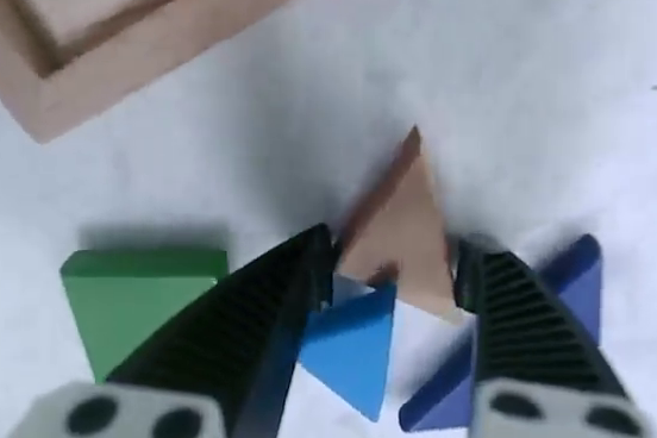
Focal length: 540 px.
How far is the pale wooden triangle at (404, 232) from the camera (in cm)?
11.3
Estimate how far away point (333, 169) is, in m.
0.11
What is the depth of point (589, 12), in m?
0.10
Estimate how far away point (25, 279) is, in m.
0.12
